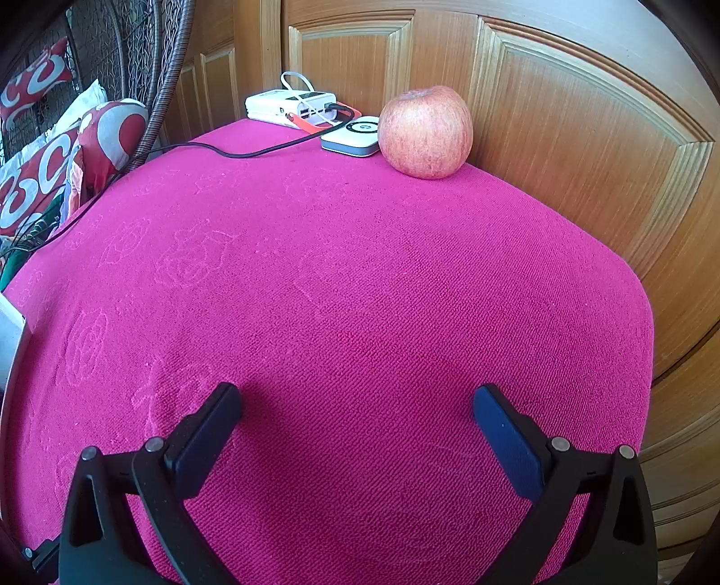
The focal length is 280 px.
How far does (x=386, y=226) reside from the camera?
0.179m

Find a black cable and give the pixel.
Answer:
(238, 156)

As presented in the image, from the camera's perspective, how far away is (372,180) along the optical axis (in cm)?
21.6

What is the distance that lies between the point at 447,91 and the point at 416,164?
0.236 feet

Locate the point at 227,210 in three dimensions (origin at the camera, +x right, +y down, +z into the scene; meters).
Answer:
(-0.102, -0.074, 0.193)

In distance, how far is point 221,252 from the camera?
0.165 m

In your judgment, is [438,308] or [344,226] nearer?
[438,308]

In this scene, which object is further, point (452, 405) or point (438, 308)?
point (438, 308)

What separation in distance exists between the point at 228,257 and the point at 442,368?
0.141 metres

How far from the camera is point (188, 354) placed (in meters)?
0.122

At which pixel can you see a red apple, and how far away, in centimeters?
(425, 133), 17.4 centimeters

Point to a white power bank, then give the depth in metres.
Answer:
(291, 106), 0.278 metres

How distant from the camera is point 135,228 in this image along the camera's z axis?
0.188m

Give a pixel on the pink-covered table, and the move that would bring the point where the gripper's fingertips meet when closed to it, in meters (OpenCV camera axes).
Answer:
(360, 293), offset (0.001, -0.042, 0.018)

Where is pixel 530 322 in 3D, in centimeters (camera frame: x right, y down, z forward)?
(9.9, 1.0, 13.6)

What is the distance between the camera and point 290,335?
131 mm

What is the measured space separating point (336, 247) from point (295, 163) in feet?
0.432

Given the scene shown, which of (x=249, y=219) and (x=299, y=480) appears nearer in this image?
(x=299, y=480)

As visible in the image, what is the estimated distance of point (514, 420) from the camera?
78 mm

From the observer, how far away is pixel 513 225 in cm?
18.6

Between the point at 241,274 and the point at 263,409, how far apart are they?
8.2 centimetres
